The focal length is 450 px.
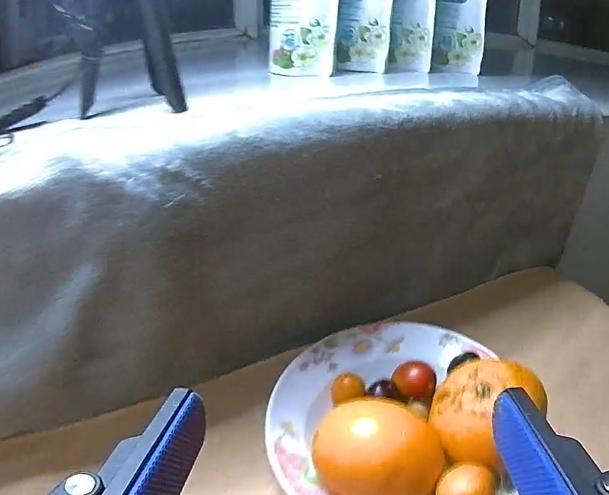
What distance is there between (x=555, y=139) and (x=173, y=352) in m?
0.354

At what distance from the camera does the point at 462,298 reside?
0.381 metres

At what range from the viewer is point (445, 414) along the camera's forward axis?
0.231 meters

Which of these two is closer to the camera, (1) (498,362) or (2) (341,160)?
(1) (498,362)

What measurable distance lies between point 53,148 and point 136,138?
0.050 meters

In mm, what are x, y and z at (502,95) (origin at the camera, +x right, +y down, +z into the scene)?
(161, -129, 327)

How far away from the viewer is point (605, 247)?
0.485 meters

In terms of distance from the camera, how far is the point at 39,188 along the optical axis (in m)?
0.210

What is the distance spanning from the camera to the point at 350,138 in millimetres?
270

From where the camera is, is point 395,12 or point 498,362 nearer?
point 498,362

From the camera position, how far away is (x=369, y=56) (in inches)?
17.26

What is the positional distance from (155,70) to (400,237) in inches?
9.06

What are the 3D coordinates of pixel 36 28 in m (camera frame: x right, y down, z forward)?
(-0.610, -0.493, 0.773)

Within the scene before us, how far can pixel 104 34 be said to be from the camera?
0.954ft

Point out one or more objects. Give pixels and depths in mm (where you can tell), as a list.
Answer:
- tripod [159, 36]: 291 mm
- tiny orange fruit [348, 389]
- red tomato [414, 378]: 287 mm
- grey blanket-covered backrest [214, 242]: 257 mm

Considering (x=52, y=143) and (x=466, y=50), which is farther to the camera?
(x=466, y=50)

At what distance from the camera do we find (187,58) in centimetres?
84.1

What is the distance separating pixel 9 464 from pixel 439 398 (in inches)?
12.11
